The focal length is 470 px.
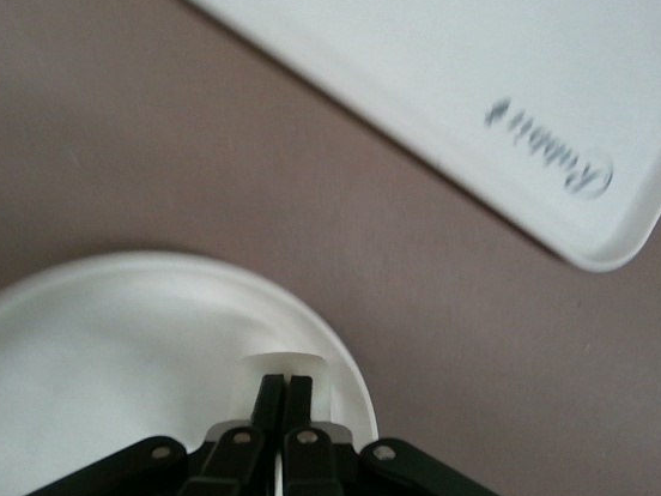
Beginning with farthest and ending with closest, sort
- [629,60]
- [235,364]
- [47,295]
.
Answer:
[629,60]
[235,364]
[47,295]

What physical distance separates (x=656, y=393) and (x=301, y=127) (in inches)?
10.49

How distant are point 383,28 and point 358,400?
0.567ft

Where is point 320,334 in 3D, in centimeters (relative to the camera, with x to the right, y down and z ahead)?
(-0.5, 3.8, 20.5)

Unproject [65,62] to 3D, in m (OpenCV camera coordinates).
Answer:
(-0.109, -0.076, 0.185)

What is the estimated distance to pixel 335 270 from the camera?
0.23 metres

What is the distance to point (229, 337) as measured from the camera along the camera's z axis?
210mm

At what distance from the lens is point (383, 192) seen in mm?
228

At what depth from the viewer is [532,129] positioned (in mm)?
244

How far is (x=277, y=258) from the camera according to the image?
217mm

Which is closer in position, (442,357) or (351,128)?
(351,128)

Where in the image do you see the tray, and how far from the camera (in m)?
(467, 72), 0.231 m

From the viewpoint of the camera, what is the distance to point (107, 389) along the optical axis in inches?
7.84

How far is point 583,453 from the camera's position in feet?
0.91

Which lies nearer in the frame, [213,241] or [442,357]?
[213,241]

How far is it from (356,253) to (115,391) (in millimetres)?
126

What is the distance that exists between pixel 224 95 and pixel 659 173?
0.24 metres

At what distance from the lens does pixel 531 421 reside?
0.868 ft
